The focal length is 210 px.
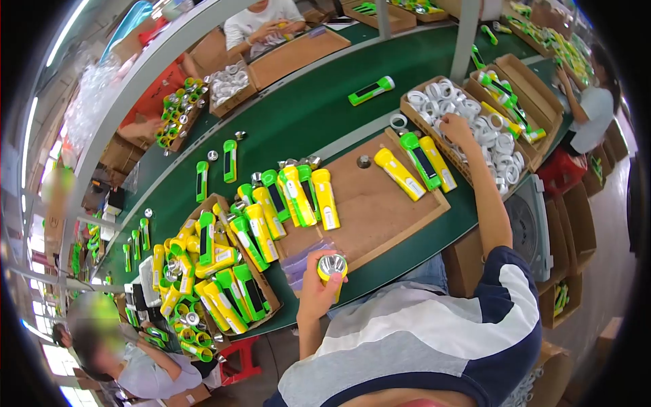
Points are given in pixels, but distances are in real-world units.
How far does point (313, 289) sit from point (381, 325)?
5.46 inches

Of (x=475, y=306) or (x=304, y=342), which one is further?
(x=304, y=342)

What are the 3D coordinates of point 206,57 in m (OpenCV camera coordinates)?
(-1.151, -1.410, 1.394)

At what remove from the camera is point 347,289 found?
0.569m

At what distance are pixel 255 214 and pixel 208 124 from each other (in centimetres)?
66.0

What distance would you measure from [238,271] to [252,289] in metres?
0.062

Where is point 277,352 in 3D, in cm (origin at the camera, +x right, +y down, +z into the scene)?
(-28.0, 85.5, 96.1)

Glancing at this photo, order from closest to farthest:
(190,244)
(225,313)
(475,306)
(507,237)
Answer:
(475,306) < (507,237) < (225,313) < (190,244)

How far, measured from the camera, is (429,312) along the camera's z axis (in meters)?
0.244

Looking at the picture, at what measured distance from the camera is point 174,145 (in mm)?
813

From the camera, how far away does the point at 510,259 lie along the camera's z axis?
0.252m

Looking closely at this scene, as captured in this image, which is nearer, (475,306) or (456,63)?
(475,306)

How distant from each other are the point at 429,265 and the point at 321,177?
44.1cm

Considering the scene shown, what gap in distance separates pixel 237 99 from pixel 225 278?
709mm

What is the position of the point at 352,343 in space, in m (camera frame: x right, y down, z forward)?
(0.039, 0.201, 0.254)

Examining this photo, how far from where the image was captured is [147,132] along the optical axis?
69.2cm

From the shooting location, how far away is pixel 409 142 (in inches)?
20.56

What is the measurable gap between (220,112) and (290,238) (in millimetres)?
636

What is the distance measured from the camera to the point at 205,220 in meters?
0.534

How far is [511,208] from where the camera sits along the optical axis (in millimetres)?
589

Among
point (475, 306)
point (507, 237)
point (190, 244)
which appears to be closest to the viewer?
point (475, 306)

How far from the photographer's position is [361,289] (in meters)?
0.563
